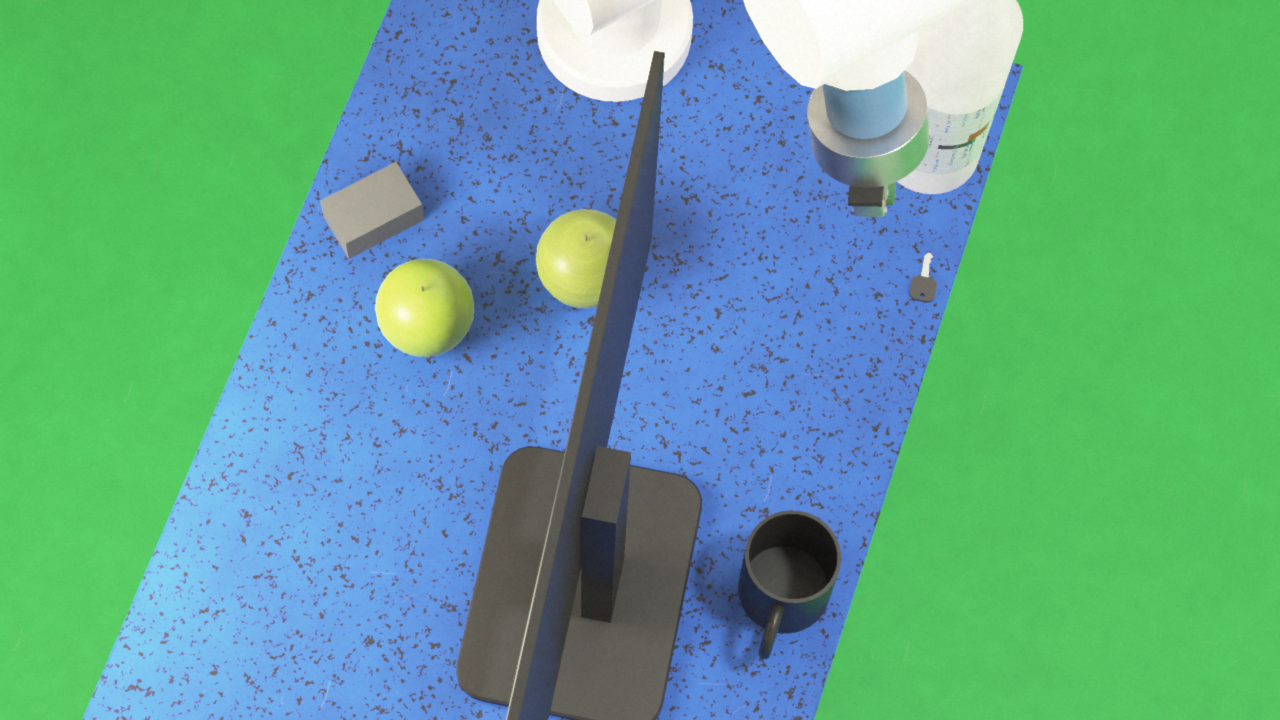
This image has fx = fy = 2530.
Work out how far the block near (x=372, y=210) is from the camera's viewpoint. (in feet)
7.1
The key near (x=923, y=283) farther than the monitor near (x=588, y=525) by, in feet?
1.2
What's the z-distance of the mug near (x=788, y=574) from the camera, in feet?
6.8
